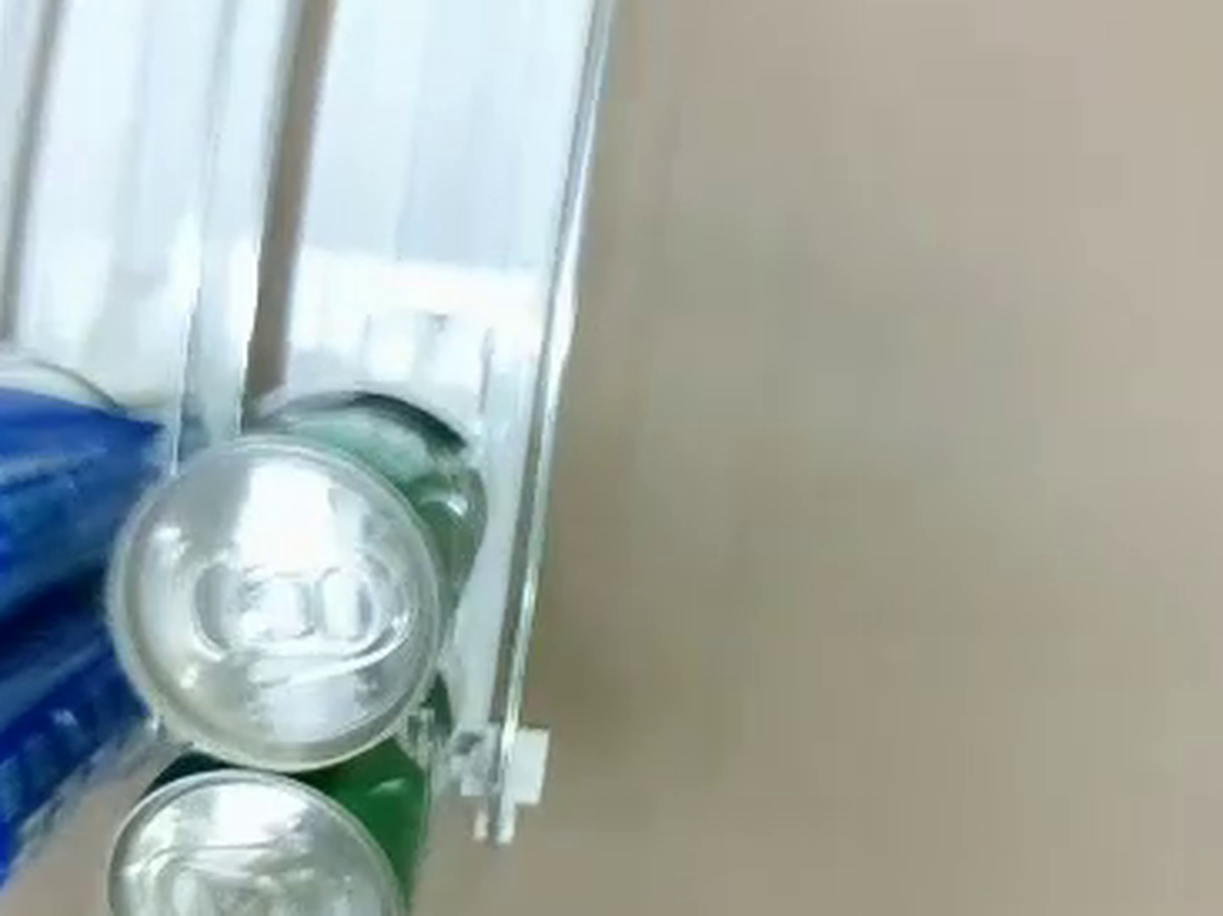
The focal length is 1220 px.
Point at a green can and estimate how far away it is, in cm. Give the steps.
Location: (292, 600)
Edge pixels: (134, 519), (450, 627)
Apparent size = sqrt((450 - 134)^2 + (627 - 519)^2) = 334 px
Physical size ≈ 5.0 cm
Distance = focal length * physical size / apparent size = 1220 * 5.0 / 334 = 18.3 cm
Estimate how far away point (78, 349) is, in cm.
30.2
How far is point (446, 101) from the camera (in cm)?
28.6
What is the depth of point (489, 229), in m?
0.293
